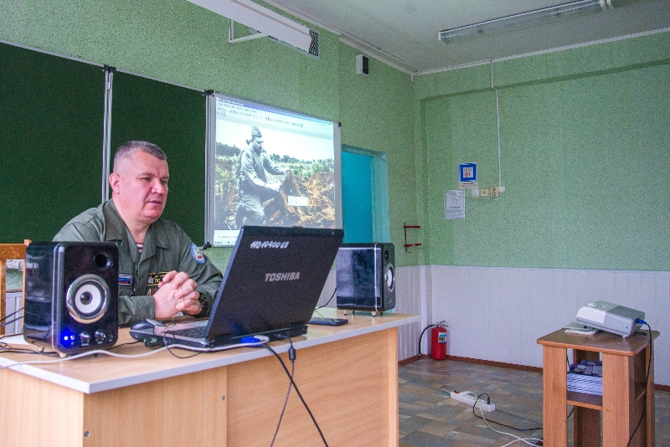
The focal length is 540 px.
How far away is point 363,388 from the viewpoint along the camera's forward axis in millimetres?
1971

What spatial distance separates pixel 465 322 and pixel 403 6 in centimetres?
309

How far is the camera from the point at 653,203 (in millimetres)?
4555

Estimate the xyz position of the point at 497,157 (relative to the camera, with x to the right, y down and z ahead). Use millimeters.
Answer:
(1602, -647, 5324)

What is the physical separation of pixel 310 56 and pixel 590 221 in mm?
2892

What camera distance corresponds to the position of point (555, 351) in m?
2.48

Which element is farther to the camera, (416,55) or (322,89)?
(416,55)

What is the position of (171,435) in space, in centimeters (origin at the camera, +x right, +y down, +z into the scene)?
(-38, 49, 126)

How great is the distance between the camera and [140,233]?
7.33 ft

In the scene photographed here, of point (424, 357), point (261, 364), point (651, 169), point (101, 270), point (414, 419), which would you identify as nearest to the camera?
point (101, 270)

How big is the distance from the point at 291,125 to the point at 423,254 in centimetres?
238

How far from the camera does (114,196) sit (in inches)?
89.5

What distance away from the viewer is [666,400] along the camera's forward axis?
13.5 ft

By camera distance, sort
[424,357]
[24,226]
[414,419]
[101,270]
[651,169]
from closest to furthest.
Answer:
[101,270] < [24,226] < [414,419] < [651,169] < [424,357]

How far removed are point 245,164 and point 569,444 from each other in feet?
8.61

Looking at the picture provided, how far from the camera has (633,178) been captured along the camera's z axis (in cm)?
464

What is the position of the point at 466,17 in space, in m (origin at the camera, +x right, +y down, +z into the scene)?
(1.04, -1.63, 4.26)

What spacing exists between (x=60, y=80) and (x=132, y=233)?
101 centimetres

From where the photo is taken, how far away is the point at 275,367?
1.58 m

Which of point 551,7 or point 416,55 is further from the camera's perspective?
point 416,55

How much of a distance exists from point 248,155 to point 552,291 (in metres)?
3.10

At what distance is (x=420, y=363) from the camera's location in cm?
531
